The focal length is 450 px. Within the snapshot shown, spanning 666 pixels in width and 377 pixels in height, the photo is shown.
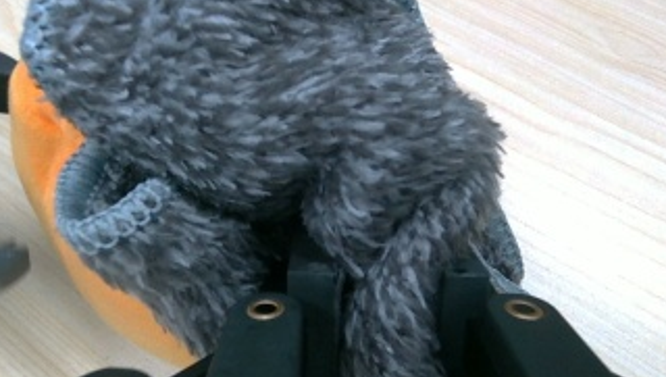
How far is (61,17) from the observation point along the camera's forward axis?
0.241 ft

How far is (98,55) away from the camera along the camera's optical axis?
74 mm

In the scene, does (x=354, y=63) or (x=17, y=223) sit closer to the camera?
(x=354, y=63)

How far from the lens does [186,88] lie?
74 millimetres

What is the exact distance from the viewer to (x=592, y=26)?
0.244 metres

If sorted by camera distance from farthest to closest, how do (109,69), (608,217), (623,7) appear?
(623,7), (608,217), (109,69)

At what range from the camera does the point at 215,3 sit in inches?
2.91

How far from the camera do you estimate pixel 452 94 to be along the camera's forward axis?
0.081m

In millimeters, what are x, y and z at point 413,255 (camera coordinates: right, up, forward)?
(14, -11, 77)

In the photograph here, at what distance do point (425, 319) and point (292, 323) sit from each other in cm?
2.4

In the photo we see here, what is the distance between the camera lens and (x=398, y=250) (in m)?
0.078

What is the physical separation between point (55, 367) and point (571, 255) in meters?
0.215

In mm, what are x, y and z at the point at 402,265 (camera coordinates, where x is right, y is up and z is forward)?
(12, -13, 77)

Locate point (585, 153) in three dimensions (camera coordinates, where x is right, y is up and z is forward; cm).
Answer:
(11.8, 1.6, 21.1)

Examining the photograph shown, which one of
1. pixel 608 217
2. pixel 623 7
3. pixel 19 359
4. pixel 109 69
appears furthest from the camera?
pixel 623 7

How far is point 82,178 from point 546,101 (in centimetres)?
20.9

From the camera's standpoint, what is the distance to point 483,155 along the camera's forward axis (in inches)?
3.19

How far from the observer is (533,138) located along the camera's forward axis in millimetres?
215

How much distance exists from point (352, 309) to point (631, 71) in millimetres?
226

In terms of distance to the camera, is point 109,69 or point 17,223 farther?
point 17,223

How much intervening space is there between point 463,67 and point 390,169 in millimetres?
177

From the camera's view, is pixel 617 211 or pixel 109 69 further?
pixel 617 211
